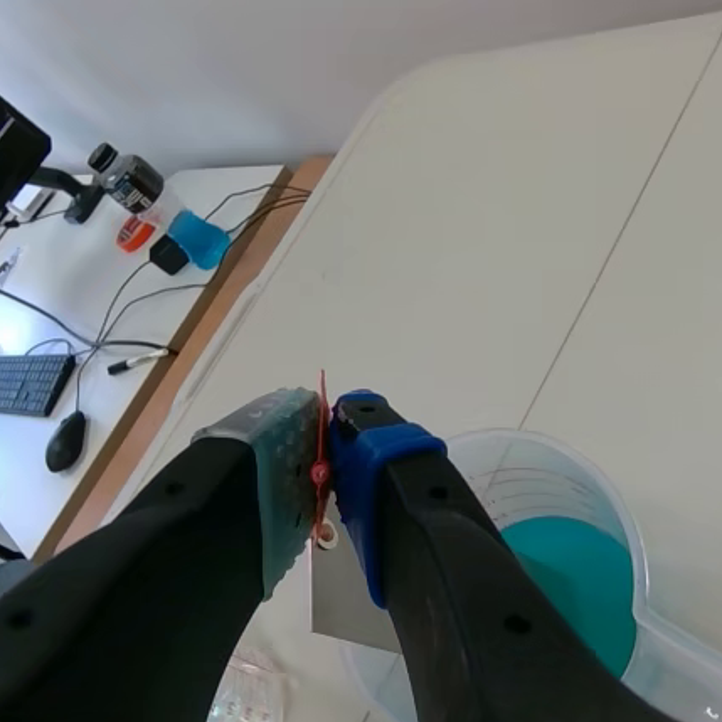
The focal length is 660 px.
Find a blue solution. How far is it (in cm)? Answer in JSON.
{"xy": [202, 239], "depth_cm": 99.1}
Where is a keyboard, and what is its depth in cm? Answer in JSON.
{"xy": [12, 386], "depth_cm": 120.4}
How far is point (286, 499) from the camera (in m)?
0.116
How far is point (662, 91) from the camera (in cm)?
35.9
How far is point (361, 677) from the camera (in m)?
0.292
